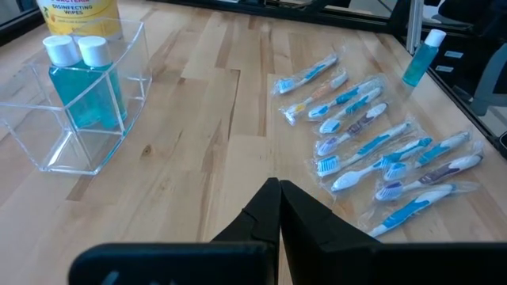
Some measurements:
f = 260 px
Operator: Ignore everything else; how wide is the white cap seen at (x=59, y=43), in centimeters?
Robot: Maybe 2.3 cm.
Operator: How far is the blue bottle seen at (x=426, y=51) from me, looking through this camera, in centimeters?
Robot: Close to 42.5 cm.
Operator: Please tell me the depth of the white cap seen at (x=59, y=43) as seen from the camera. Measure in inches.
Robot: Approximately 8.8 in.
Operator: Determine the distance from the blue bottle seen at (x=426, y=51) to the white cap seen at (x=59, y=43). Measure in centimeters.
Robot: Around 50.6 cm.
